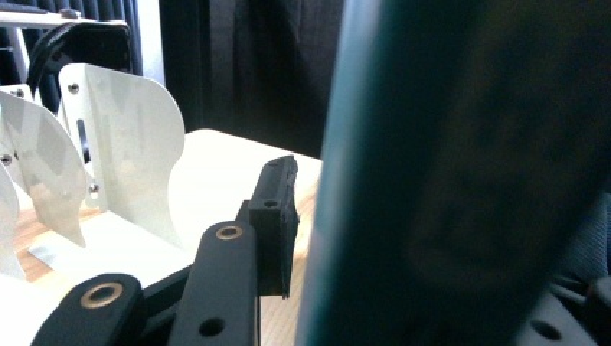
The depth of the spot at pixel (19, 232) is 0.325 m.
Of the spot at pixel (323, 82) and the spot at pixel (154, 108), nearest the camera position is the spot at pixel (154, 108).
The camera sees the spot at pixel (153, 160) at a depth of 0.302 m.
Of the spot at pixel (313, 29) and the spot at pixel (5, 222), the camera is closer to the spot at pixel (5, 222).
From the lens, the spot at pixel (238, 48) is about 1.426 m away.
